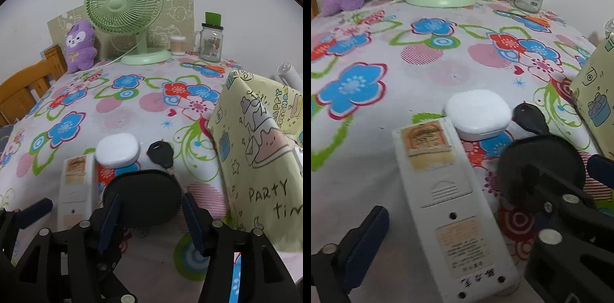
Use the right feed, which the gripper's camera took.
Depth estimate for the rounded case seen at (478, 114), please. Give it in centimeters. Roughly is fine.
15 cm.
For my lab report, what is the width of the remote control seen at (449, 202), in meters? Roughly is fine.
0.04 m.
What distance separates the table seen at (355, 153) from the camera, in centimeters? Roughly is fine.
14 cm.
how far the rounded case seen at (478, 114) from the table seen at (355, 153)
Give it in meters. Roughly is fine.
0.10 m.
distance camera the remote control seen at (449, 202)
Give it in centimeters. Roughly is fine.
11 cm.
